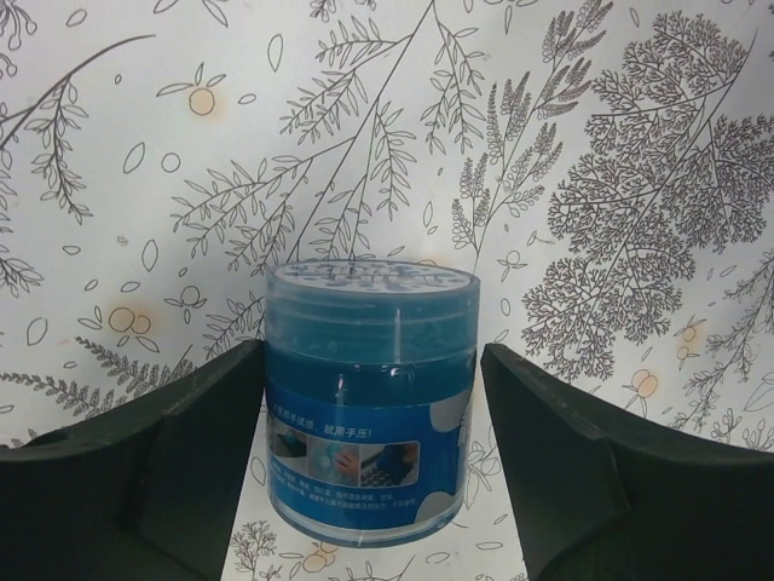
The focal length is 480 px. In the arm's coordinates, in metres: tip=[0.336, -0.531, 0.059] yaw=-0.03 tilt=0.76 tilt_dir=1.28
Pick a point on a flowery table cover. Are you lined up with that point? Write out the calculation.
Flowery table cover: pixel (569, 150)
Where the gripper would land if lowered straight down: (373, 352)
Gap right in the picture ≈ 0.085 m
Gap up in the picture ≈ 0.069 m
Picture right, in the arm's axes = (cos(yaw), sin(yaw)) = (cos(-0.03), sin(-0.03)) = (1.000, -0.030)
Picture up, in the arm's axes = (-sin(yaw), cos(yaw)) = (0.030, 1.000)
Move = gap right × picture right + gap up × picture up = 0.085 × (1.000, -0.030) + 0.069 × (0.030, 1.000) = (0.087, 0.066) m
Target = tip + move = (0.336, -0.531) + (0.087, 0.066) = (0.423, -0.465) m
Length of the move = √(0.087² + 0.066²) = 0.109 m
Lined up (within 0.02 m)? 0.109 ≥ 0.02, so no
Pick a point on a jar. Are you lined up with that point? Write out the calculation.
Jar: pixel (371, 356)
Where the gripper would land if lowered straight down: (373, 352)
Gap right in the picture ≈ -0.007 m
Gap up in the picture ≈ 0.008 m
Picture right, in the arm's axes = (cos(yaw), sin(yaw)) = (cos(-0.03), sin(-0.03)) = (1.000, -0.030)
Picture up, in the arm's axes = (-sin(yaw), cos(yaw)) = (0.030, 1.000)
Move = gap right × picture right + gap up × picture up = -0.007 × (1.000, -0.030) + 0.008 × (0.030, 1.000) = (-0.007, 0.008) m
Target = tip + move = (0.336, -0.531) + (-0.007, 0.008) = (0.329, -0.523) m
Length of the move = √((-0.007)² + 0.008²) = 0.011 m
Lined up (within 0.02 m)? 0.011 < 0.02, so yes
